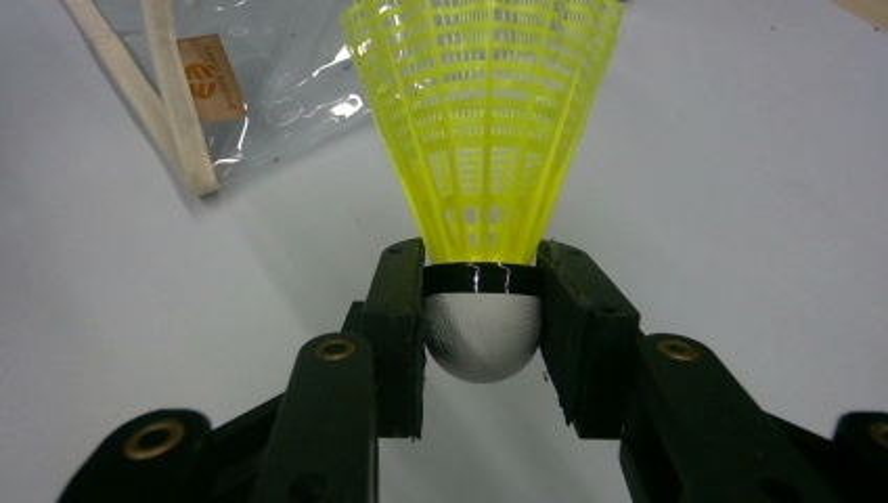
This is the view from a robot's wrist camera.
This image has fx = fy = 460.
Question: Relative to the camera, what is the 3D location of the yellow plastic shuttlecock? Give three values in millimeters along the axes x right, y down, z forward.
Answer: [6, -29, 72]

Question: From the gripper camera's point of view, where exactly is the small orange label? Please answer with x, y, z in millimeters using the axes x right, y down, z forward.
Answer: [-88, -63, 175]

